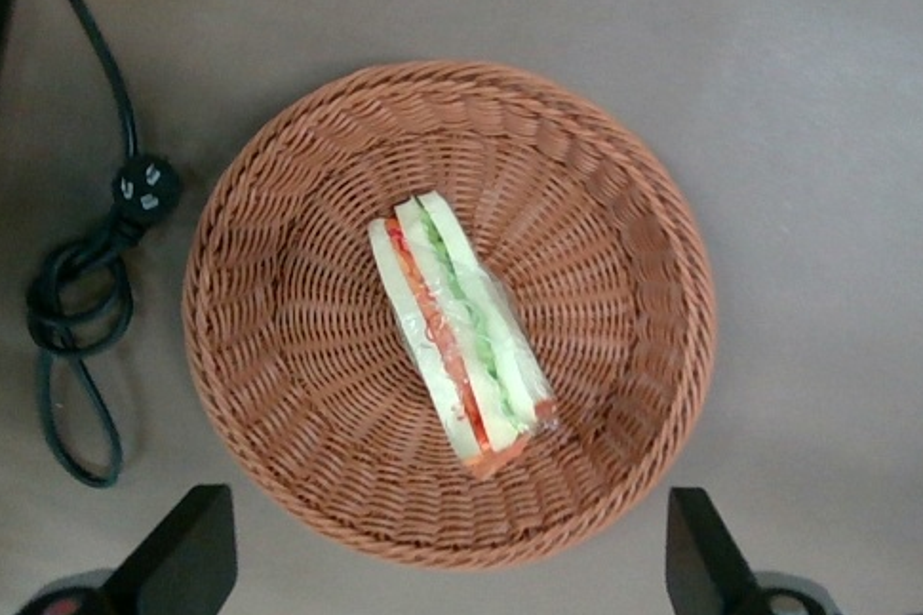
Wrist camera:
[request] will need to grip the basket, how wide is it
[reply] About 28.9 cm.
